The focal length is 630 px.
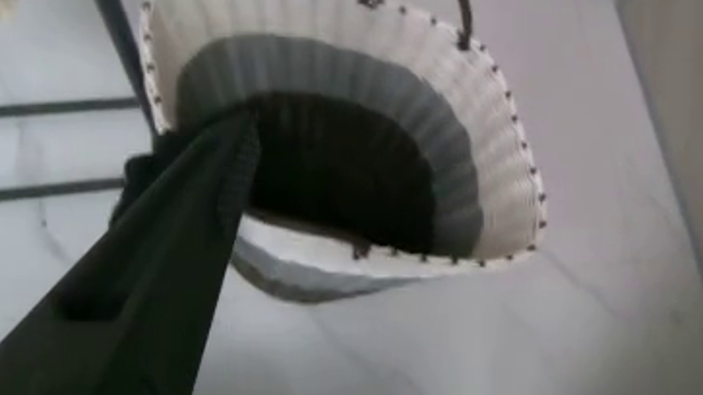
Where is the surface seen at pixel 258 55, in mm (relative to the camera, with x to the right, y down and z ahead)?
(-131, -206, 918)

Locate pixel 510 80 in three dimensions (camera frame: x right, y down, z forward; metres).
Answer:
(0.332, -0.246, 1.279)

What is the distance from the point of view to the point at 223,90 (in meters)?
0.95

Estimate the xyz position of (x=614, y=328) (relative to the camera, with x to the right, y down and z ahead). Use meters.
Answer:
(0.502, 0.251, 1.168)

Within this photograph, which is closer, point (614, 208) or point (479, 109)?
point (479, 109)

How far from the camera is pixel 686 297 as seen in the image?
120.8 cm

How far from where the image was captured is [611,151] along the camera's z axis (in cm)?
126.7

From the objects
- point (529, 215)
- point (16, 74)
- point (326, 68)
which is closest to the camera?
point (529, 215)

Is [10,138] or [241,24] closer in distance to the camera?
[241,24]

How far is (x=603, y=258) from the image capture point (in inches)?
47.21

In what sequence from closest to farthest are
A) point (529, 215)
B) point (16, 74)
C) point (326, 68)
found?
point (529, 215) → point (326, 68) → point (16, 74)

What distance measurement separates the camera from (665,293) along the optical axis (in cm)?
120.3

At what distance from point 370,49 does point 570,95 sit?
1.986 feet

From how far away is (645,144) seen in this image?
1288 millimetres

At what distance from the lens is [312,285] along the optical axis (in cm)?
92.0

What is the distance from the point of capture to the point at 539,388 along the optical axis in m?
1.12

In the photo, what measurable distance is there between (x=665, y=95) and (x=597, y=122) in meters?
0.16

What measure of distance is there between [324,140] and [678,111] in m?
0.75

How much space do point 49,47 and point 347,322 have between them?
2.280 ft

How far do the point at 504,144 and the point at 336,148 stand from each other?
376mm

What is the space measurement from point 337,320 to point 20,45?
0.71 metres

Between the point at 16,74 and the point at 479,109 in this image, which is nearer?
the point at 479,109

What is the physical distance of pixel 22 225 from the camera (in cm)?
106.5
